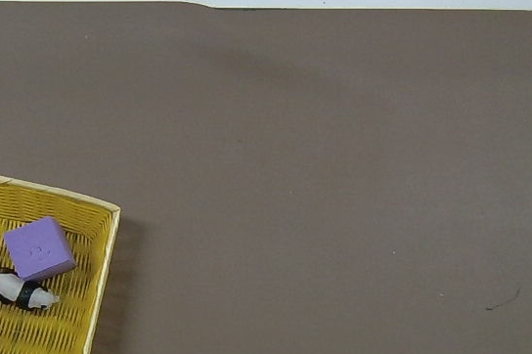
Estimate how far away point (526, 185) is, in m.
0.896
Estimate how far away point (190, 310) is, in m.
0.866
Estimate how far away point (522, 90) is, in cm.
92.2
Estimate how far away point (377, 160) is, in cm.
90.0
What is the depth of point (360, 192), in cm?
89.2
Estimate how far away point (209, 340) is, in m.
0.863
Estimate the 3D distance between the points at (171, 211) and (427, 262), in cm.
34.5
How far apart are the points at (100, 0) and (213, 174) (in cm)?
29.3
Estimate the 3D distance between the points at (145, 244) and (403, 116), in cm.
39.0
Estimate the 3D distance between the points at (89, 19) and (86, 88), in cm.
9.9
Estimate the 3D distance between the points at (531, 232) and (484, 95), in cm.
19.9
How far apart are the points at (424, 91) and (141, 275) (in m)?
0.462
